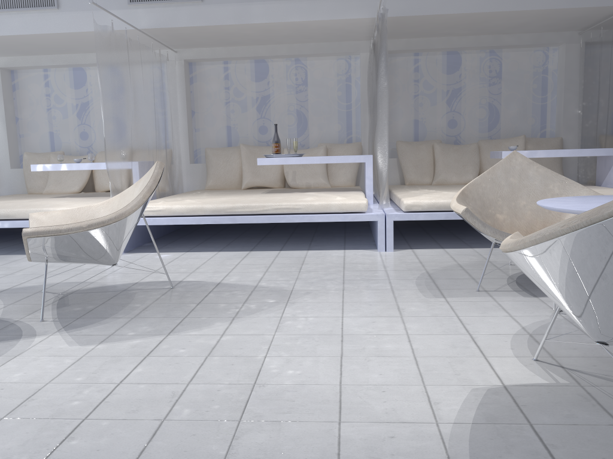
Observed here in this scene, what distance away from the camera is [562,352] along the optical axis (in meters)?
2.01

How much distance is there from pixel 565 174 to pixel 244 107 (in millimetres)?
3722

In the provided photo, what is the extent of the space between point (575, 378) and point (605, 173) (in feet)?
12.5

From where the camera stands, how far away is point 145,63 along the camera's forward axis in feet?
16.7

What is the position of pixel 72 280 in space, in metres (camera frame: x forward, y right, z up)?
(3.47, -1.53, -0.33)

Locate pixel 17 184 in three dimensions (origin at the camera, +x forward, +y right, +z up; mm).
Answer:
(6402, -3490, 545)

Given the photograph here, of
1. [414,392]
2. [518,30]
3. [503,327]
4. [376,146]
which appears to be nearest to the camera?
[414,392]

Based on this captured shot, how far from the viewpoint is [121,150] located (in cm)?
452

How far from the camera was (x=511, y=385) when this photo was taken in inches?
68.4

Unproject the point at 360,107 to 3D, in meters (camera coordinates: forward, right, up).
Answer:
(6.16, 0.62, 1.42)

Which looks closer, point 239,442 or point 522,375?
point 239,442

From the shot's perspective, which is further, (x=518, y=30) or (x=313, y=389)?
(x=518, y=30)

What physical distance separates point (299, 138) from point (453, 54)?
199 cm

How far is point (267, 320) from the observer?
2.51m

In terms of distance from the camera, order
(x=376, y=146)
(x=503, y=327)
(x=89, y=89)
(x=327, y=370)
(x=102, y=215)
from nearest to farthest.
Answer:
1. (x=327, y=370)
2. (x=503, y=327)
3. (x=102, y=215)
4. (x=376, y=146)
5. (x=89, y=89)

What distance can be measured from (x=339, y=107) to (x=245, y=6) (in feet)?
5.55

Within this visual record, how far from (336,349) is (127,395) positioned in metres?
0.79

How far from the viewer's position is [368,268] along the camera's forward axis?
141 inches

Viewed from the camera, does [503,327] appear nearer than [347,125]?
Yes

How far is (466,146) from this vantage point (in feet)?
19.2

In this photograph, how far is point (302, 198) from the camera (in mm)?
4504

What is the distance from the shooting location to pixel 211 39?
560 centimetres

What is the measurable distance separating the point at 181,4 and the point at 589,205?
165 inches
